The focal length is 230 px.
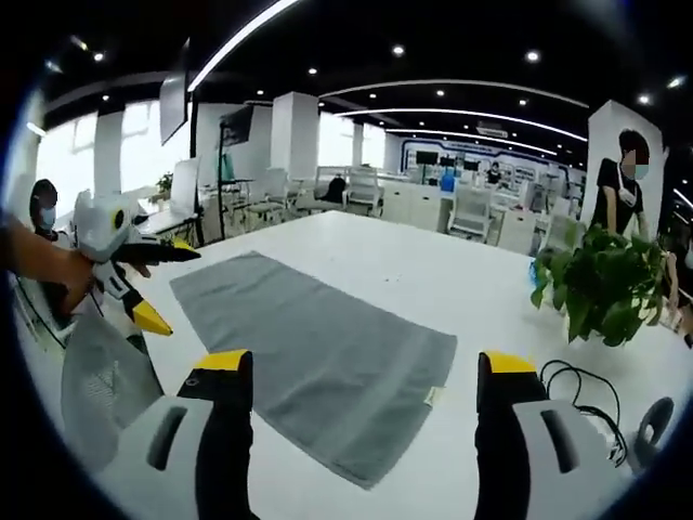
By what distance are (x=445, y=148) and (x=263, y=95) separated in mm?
4855

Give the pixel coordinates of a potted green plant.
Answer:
(601, 284)

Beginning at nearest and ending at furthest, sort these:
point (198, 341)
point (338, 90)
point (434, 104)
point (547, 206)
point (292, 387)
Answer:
point (292, 387) → point (198, 341) → point (547, 206) → point (338, 90) → point (434, 104)

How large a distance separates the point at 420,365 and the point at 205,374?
1.209ft

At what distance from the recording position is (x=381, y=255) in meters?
0.813

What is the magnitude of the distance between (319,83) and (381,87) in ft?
4.228

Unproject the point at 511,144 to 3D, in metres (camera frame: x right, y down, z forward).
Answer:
(4.199, -2.998, 4.791)

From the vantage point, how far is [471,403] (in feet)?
0.898

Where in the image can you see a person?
(622,168)

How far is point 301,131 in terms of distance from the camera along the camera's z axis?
4245mm

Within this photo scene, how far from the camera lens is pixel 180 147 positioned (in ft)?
9.892

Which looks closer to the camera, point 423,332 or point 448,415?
point 448,415

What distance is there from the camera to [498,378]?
0.068 meters

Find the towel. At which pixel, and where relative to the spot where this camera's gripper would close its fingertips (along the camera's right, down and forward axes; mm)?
(313, 341), offset (-97, 111, 275)

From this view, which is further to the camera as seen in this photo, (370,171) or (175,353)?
(370,171)

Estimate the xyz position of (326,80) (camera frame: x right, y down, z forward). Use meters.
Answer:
(-0.643, -3.381, 3.542)

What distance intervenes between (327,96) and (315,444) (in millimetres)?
6031

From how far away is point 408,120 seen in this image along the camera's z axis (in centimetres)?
565.8

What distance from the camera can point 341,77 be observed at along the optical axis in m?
3.405

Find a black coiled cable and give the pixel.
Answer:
(579, 391)

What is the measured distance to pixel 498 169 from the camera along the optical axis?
4.916 metres
